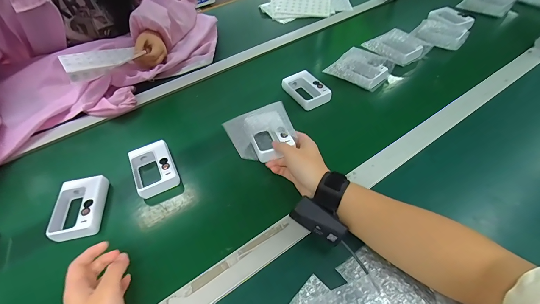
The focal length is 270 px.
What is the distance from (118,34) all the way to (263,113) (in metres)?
0.497

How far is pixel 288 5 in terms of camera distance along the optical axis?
0.826 metres

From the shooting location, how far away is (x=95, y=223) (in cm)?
40.2

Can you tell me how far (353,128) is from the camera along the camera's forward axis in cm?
70.8

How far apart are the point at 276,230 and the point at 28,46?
71.8 centimetres

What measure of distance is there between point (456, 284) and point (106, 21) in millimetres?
862

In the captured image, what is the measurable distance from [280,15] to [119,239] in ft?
2.331

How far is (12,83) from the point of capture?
59.9 cm

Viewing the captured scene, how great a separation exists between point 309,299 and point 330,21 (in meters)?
0.727

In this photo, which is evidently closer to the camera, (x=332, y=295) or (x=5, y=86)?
(x=332, y=295)

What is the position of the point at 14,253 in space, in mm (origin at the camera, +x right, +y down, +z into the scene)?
(-396, 157, 424)

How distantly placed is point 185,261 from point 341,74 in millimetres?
470

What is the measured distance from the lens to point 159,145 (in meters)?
0.483

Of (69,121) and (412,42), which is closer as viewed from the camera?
(69,121)

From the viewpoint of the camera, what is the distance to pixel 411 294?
0.324m

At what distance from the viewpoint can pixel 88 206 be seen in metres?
0.413

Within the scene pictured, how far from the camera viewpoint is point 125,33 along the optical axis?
717 mm

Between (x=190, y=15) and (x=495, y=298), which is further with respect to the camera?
(x=190, y=15)

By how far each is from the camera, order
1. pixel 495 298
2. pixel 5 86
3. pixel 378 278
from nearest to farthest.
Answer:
pixel 495 298
pixel 378 278
pixel 5 86

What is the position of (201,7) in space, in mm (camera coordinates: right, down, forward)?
(-579, -1233, 2331)

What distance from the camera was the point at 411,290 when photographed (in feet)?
1.072

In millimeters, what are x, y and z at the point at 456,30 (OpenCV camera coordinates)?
(439, -284, 643)

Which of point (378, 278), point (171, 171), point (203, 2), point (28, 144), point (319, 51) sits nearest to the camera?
point (378, 278)
